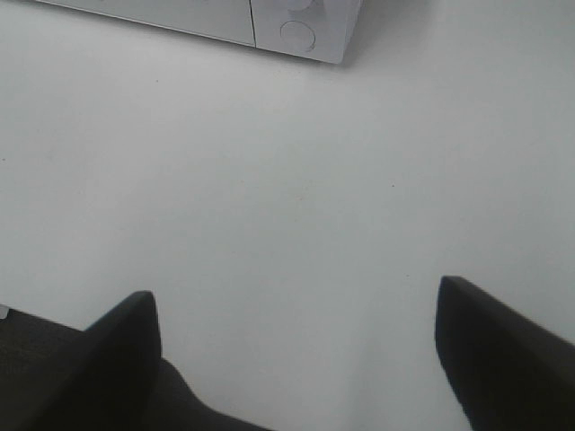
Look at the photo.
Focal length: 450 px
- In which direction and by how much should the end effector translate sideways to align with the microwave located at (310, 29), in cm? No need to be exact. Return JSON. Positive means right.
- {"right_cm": 3}
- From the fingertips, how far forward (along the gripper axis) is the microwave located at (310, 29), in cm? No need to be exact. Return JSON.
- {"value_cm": 36}
